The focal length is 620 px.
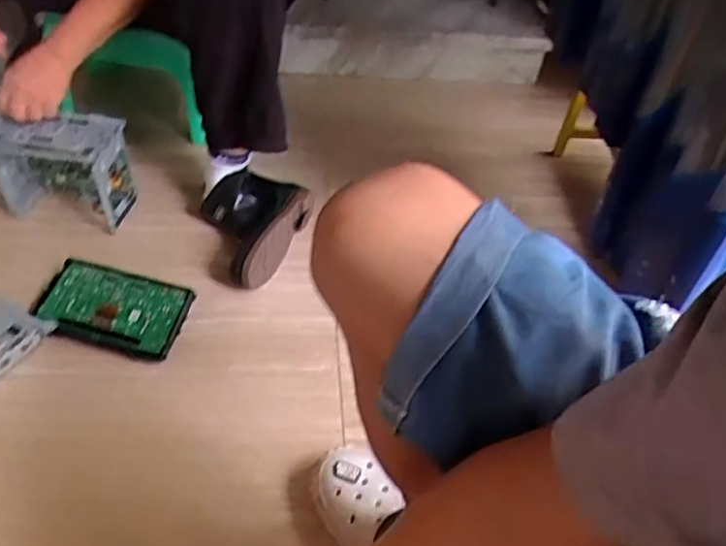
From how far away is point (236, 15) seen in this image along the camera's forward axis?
0.708 meters

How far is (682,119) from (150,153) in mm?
902

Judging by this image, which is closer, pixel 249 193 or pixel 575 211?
pixel 249 193

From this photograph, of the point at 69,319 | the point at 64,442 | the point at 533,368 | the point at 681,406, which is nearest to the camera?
the point at 681,406

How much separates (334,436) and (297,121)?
0.834 meters

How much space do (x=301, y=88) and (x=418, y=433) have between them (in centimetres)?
106.3

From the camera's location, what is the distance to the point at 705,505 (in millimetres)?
250

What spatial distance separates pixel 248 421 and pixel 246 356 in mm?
105

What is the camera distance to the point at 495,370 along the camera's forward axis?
35.7 cm

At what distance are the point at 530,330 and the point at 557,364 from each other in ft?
0.078

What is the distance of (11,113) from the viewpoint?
89.2cm

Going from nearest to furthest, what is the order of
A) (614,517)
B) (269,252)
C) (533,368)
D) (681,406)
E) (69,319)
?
(681,406) < (614,517) < (533,368) < (69,319) < (269,252)

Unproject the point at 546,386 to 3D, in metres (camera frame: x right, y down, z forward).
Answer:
(0.103, 0.064, 0.352)

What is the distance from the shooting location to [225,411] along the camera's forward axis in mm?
797

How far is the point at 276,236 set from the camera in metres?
0.945

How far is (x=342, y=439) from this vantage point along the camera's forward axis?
2.539 feet

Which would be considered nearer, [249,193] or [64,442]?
[64,442]

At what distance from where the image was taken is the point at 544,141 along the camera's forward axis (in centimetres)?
144.5

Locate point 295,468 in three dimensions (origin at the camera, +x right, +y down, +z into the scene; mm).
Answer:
(-82, 236, 747)

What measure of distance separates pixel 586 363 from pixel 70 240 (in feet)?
2.786

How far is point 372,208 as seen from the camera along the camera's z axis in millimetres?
378

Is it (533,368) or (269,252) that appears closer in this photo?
(533,368)

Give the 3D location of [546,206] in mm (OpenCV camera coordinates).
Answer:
(344, -126, 1176)
